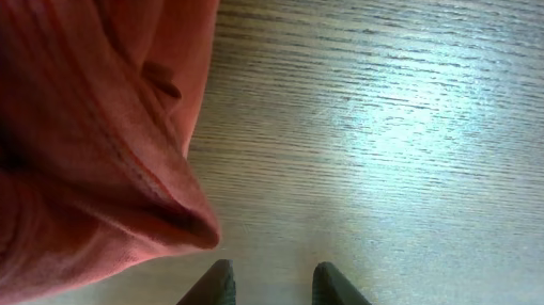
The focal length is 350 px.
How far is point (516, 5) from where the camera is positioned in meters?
0.090

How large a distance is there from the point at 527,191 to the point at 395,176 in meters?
0.060

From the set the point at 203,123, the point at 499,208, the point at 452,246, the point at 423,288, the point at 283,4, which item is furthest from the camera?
the point at 423,288

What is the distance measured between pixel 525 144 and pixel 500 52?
0.151 ft

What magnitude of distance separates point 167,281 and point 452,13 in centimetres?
19.9

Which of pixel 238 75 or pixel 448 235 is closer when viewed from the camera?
pixel 238 75

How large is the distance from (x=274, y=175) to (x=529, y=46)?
0.304 feet

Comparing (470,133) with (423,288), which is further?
(423,288)

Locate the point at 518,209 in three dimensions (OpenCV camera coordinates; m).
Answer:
(0.112, 0.026, 0.156)

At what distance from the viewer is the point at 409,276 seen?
0.205 m

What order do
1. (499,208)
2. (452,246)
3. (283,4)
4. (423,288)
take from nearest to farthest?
(283,4) < (499,208) < (452,246) < (423,288)

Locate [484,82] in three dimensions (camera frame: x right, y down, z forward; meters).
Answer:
(0.067, -0.022, 0.108)

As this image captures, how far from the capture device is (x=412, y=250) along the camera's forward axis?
0.183 m

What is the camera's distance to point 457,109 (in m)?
0.115

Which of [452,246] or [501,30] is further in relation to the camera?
[452,246]

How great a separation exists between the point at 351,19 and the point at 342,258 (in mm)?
135

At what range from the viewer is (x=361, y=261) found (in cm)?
19.2

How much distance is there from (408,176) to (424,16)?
6.8 centimetres

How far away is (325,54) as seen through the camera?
0.331 ft

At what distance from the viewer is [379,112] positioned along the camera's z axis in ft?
0.381

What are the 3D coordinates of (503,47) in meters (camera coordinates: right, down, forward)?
(0.067, -0.030, 0.099)

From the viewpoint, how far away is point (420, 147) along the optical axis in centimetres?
12.8

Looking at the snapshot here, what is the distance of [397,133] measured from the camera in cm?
12.3
